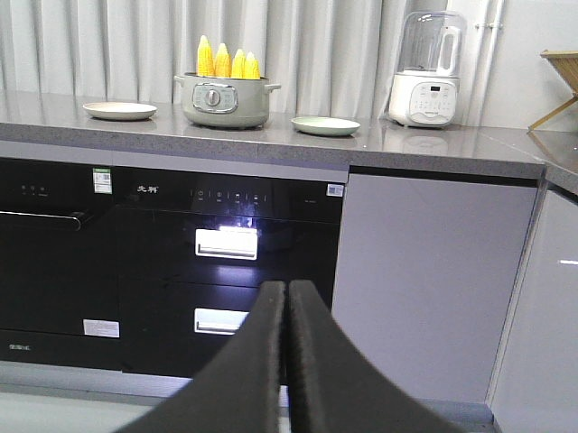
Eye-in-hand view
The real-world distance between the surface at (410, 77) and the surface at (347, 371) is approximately 1.50 meters.
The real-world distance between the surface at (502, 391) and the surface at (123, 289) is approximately 1.09 meters.
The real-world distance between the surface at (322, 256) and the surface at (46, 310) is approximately 0.80 meters.
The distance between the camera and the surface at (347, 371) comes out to 0.08 meters.
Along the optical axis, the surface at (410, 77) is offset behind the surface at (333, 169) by 0.34 meters.
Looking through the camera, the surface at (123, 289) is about 1.26 meters away.
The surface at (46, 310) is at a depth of 1.28 meters.
